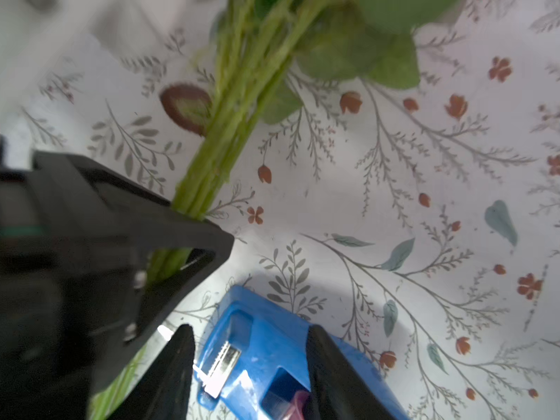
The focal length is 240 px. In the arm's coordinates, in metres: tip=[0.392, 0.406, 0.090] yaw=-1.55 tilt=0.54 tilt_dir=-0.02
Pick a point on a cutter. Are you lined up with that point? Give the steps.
Cutter: at (222, 359)
Spot straight below the gripper: (249, 304)
Gap right in the picture ~ -0.014 m
Gap up in the picture ~ -0.024 m
Picture right, in the arm's axes = (cos(yaw), sin(yaw)) = (cos(-1.55), sin(-1.55)) = (0.021, -1.000)
Picture up, in the arm's axes = (-sin(yaw), cos(yaw)) = (1.000, 0.021)
Move = gap right * picture right + gap up * picture up = -0.014 * (0.021, -1.000) + (-0.024) * (1.000, 0.021) = (-0.024, 0.013) m
Target = tip + move = (0.392, 0.406) + (-0.024, 0.013) = (0.368, 0.419) m
Length of the move = sqrt((-0.024)**2 + 0.013**2) = 0.027 m
Lined up (within 0.02 m)? 0.027 >= 0.02, so no
